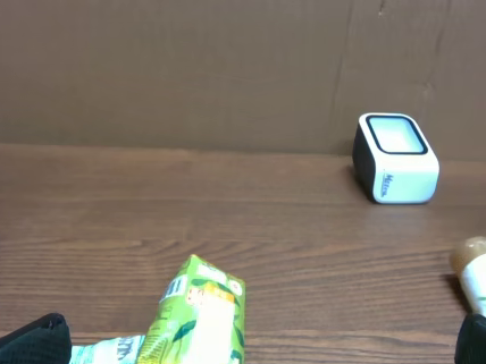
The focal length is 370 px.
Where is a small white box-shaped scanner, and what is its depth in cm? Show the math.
Pixel: (393, 154)
Opposite edges: (353, 158), (436, 158)
Size in the image = 436 − 353 = 83 px
True size ≈ 10.9 cm
Distance from the camera = focal length × true size / size in the image = 370 × 10.9 / 83 = 48.6 cm
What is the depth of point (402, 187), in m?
0.486
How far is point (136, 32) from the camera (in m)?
0.540
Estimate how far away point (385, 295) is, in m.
0.349
